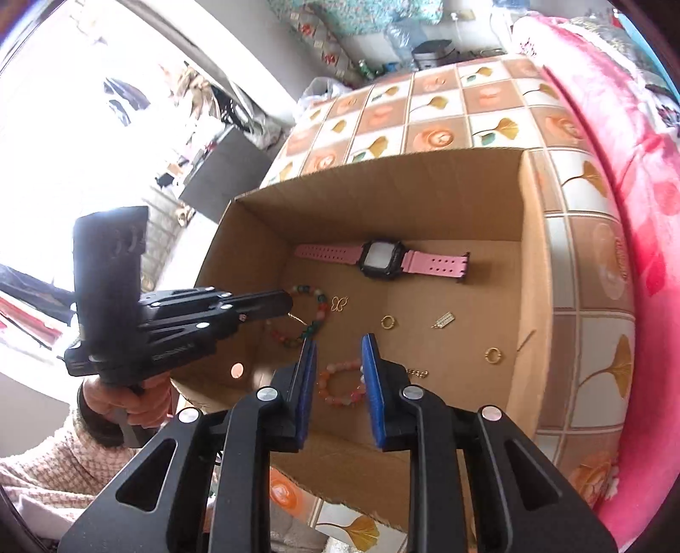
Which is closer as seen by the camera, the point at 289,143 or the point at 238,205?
the point at 238,205

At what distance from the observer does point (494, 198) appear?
6.55 inches

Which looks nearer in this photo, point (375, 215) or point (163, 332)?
point (163, 332)

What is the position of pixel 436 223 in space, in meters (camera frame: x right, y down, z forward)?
(0.090, -0.053, 0.222)

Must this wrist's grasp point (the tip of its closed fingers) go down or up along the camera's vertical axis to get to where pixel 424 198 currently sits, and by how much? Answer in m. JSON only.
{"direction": "up", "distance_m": 0.104}

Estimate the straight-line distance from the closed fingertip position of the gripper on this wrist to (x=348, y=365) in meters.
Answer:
0.124

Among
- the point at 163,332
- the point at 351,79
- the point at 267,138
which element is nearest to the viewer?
the point at 163,332

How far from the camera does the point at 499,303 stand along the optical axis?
0.192 m

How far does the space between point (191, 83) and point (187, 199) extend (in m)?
1.052

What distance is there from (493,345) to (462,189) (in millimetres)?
126

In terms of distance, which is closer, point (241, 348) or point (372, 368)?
point (372, 368)

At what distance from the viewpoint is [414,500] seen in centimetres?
4.4

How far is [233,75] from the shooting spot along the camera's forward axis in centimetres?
125.5

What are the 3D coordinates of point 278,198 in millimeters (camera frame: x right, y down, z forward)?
(-62, -88, 262)

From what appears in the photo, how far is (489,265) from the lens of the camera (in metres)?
0.208

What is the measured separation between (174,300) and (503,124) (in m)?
0.425

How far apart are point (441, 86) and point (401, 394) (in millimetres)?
505

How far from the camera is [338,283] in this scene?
11.51 inches

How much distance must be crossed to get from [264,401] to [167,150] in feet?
9.155

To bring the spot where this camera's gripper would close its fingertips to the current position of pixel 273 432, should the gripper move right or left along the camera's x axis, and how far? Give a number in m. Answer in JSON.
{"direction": "left", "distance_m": 0.020}

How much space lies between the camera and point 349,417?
0.730ft

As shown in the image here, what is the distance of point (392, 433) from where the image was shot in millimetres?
66

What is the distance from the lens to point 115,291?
12.6 centimetres

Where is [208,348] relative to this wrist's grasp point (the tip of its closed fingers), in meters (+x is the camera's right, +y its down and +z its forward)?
(-0.078, 0.004, 0.010)

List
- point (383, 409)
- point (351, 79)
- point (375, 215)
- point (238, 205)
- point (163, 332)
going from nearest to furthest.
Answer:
point (383, 409) → point (163, 332) → point (375, 215) → point (238, 205) → point (351, 79)

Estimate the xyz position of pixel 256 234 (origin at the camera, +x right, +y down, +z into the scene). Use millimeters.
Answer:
(-101, -59, 311)

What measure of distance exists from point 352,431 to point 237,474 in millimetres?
197
